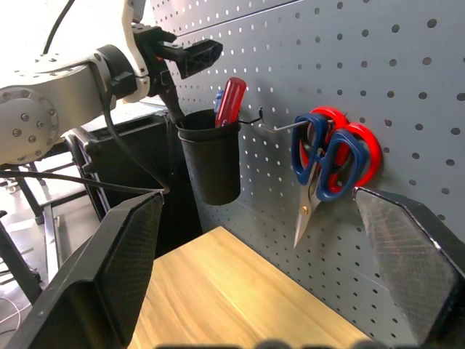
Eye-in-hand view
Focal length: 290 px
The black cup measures 7.0 cm across.
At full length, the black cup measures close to 13.1 cm.
